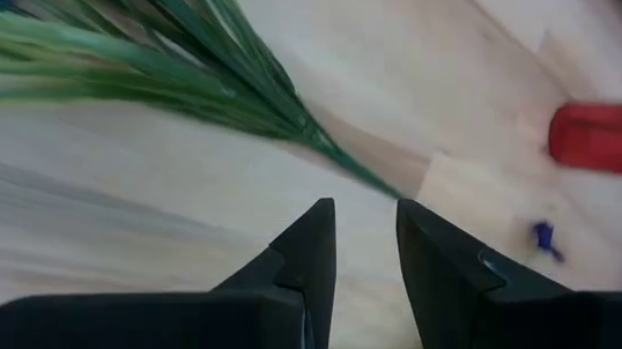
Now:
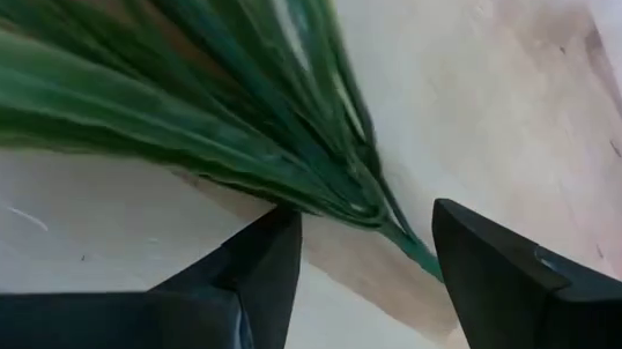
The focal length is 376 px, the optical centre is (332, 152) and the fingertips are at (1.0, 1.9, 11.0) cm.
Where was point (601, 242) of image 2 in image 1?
[509, 106]
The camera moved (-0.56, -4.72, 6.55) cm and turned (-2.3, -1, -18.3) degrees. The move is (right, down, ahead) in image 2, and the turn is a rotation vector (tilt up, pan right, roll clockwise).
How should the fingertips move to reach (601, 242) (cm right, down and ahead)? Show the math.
Same point in image 1: (509, 106)
Lens distortion: small
Corrected for the turn = (509, 106) rotated by (2.3, 1, 18.3) degrees = (525, 150)
Parallax in y = 150 − 242 = -92 px
Pixels from centre = 150 − 152 = -2 px
Depth = (focal length × move down − pixels from centre × move ahead) / parallax = (376 × (-4.72) − (-2) × 6.55) / (-92) = (-1774.72 − (-13.1)) / (-92) = -1761.62 / (-92) = 19.1 cm
Right of the camera ≈ 13.9 cm
Down from the camera ≈ 4.6 cm
From the fingertips = (right, down, depth) − fingertips = (13.9, 4.6, 19.1) − (1.0, 1.9, 11.0) = (12.9, 2.7, 8.1) cm
If I closed now, would that point be between the fingertips? no
